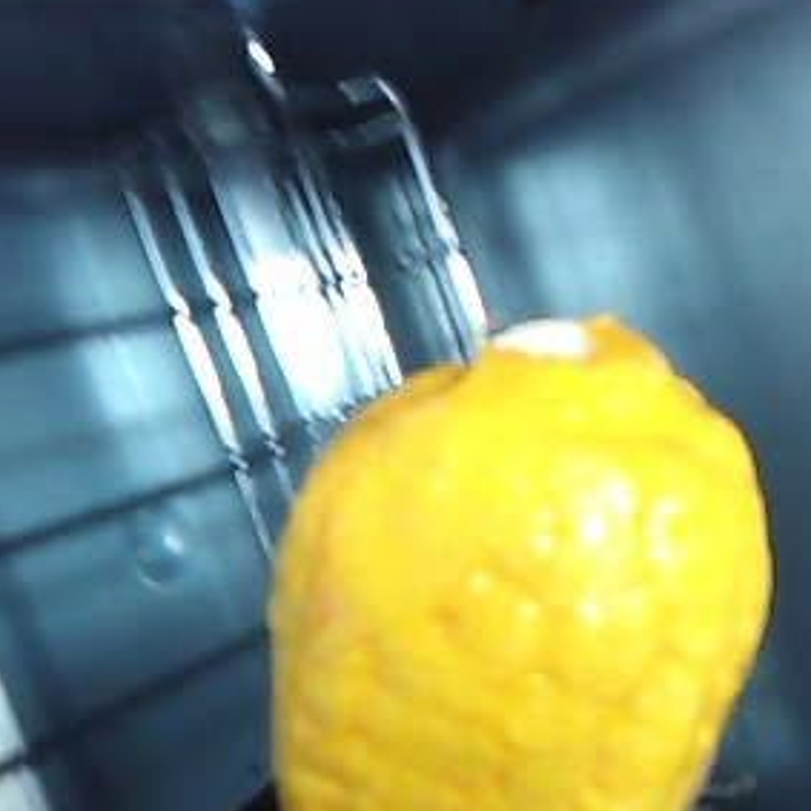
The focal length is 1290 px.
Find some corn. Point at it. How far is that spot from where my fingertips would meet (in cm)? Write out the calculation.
Where the fingertips would meet: at (480, 804), depth ≈ 13.4 cm
Corn: at (525, 565), depth ≈ 8.8 cm
Ahead = object depth − fingertip depth = 8.8 − 13.4 = -4.6 cm
Right of the fingertips ≈ 0.3 cm
Down from the fingertips ≈ -2.5 cm
Distance = √(ahead² + right² + down²) = √((-4.6)² + 0.3² + (-2.5)²) = 5.2 cm
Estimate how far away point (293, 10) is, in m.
0.213
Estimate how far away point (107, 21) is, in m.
0.192
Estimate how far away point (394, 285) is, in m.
0.289
